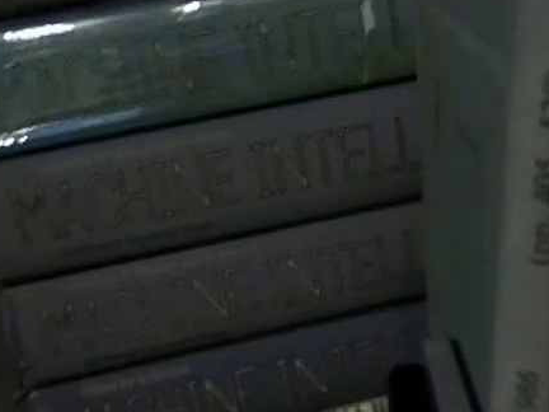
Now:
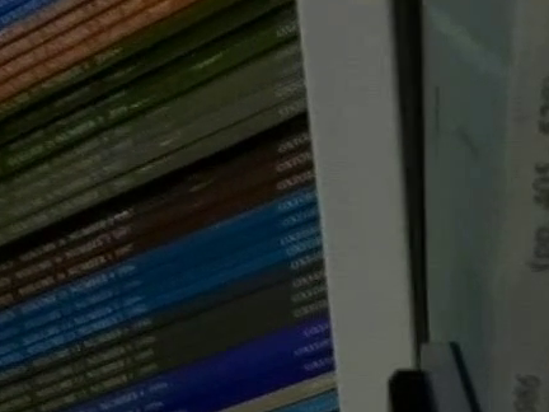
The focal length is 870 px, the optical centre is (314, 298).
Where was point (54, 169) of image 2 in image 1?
out of view
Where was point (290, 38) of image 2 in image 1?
out of view
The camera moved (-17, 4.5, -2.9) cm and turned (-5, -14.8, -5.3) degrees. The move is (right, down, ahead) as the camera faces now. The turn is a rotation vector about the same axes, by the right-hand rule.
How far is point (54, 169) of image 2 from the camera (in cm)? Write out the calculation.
Same point in image 1: out of view, so can't triangulate
Estimated depth: about 39.5 cm
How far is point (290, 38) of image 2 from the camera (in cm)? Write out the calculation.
Same point in image 1: out of view, so can't triangulate
Estimated depth: about 36.1 cm
